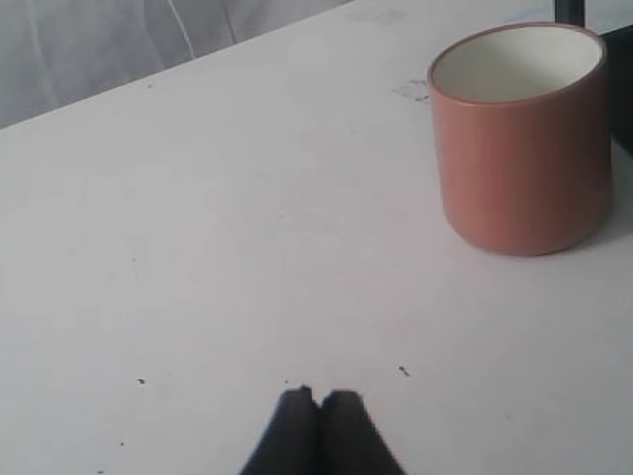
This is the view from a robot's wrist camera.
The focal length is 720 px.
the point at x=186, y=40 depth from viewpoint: 0.786 metres.
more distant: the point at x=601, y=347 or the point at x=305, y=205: The point at x=305, y=205.
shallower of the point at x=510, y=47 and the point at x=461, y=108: The point at x=461, y=108.
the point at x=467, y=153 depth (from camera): 0.338 metres.
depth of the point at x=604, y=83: 0.325 metres.
